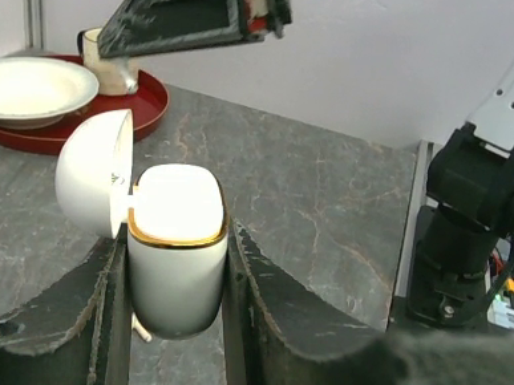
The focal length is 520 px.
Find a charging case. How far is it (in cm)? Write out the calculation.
Location: (174, 215)
Edges: (86, 120), (218, 306)
Span in the image = sqrt((218 - 86)^2 + (306 - 120)^2) = 228 px
Physical span: about 5.2 cm
Depth = focal length * physical span / span in the image = 520 * 5.2 / 228 = 11.9 cm
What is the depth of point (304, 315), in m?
0.083
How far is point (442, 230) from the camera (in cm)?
50.2
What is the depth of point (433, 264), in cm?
51.5
